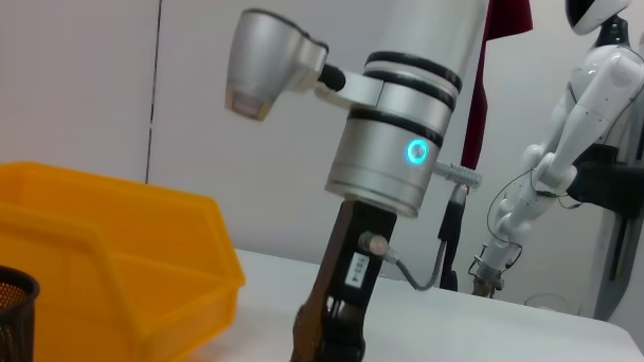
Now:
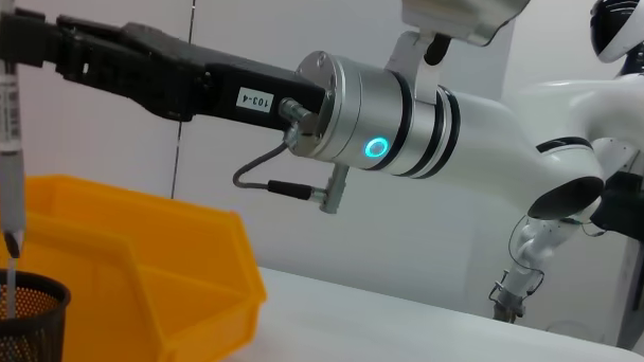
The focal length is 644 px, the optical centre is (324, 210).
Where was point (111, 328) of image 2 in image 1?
[85, 318]
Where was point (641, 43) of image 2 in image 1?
[615, 15]
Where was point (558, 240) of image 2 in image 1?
[536, 213]
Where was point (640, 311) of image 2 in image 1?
[616, 281]
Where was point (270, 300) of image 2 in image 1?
[249, 283]
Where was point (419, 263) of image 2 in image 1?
[399, 240]
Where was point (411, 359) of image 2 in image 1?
[393, 337]
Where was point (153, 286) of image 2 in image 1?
[128, 273]
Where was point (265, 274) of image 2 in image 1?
[242, 257]
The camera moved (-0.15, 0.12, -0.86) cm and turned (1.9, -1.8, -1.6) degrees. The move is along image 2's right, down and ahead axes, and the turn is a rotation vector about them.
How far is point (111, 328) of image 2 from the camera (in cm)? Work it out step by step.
Match in image 1: (85, 318)
Lens distortion: small
With the camera's turn undone = (85, 318) rotated by (-1.9, 1.8, 1.6) degrees = (103, 332)
Shift in x = 103 - 111 = -8 px, too small to triangulate
Estimated depth ≈ 40.4 cm
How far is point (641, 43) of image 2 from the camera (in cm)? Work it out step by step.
Match in image 1: (615, 15)
Lens distortion: small
With the camera's turn undone = (615, 15) rotated by (-1.9, 1.8, 1.6) degrees = (642, 44)
Shift in x = 642 - 641 = 1 px, too small to triangulate
Estimated depth ≈ 180.4 cm
